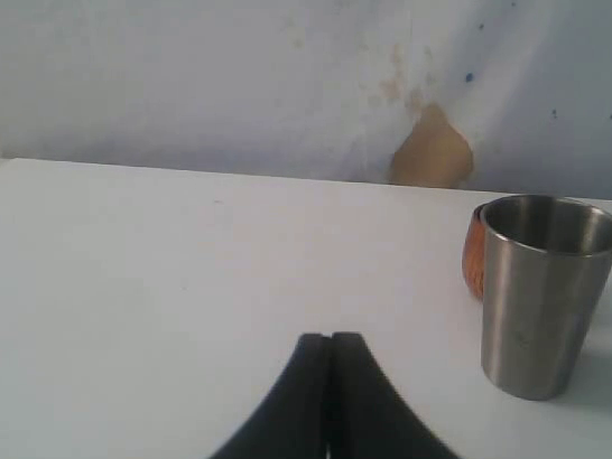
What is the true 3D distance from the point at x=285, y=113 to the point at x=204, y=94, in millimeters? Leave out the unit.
109
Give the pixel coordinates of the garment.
Not found.
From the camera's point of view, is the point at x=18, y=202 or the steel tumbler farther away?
point at x=18, y=202
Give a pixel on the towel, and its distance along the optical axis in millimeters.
Not in view.
